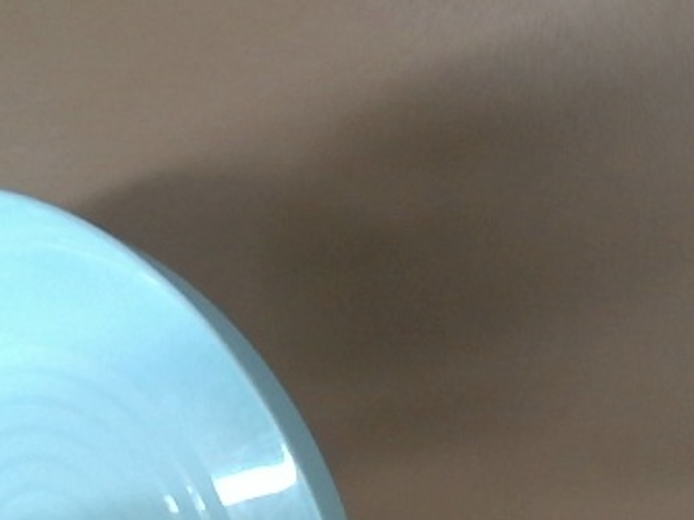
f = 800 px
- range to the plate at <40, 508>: 0.18 m
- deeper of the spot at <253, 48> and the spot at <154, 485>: The spot at <253, 48>
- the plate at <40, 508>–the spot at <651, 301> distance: 0.23 m
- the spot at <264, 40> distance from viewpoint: 0.31 m
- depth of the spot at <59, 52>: 0.33 m
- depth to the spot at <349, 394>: 0.34 m
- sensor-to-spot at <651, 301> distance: 0.31 m
